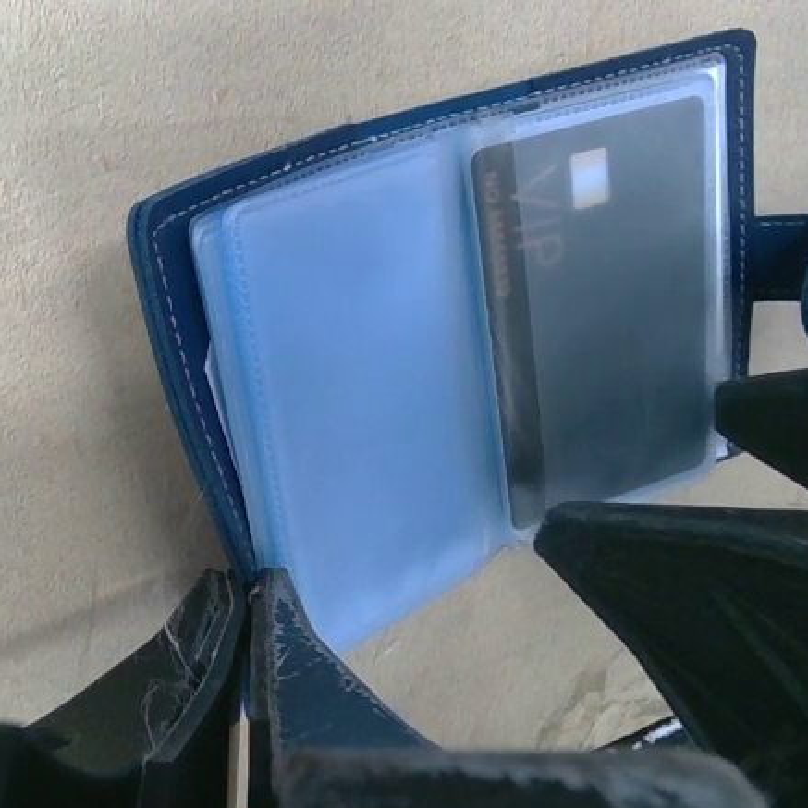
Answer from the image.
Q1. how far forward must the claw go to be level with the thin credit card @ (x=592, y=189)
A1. The thin credit card @ (x=592, y=189) is 6.6 cm ahead.

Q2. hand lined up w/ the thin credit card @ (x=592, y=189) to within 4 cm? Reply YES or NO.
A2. NO

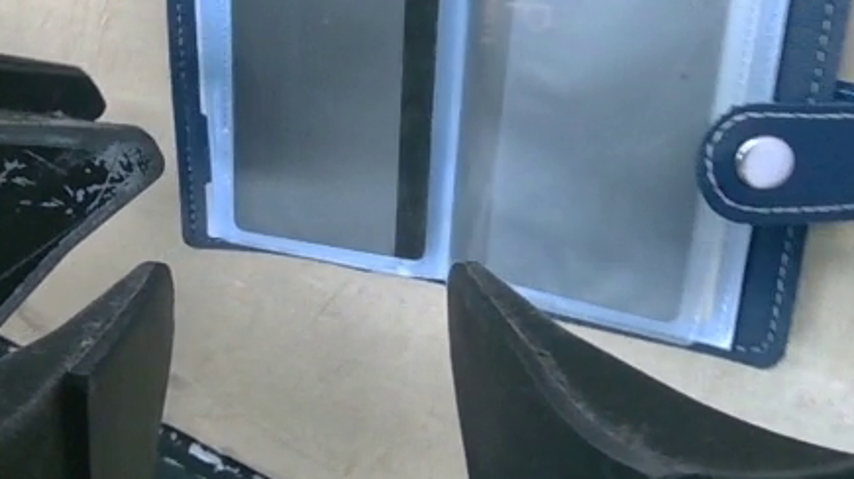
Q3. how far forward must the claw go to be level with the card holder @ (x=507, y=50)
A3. The card holder @ (x=507, y=50) is 6.3 cm ahead.

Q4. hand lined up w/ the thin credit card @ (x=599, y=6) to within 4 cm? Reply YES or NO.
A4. NO

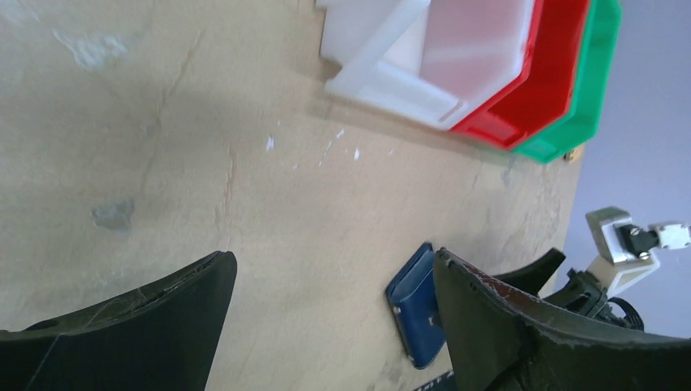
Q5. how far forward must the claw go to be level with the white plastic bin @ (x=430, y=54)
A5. The white plastic bin @ (x=430, y=54) is 18.5 cm ahead.

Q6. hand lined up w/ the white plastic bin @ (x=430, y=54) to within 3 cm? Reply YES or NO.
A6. NO

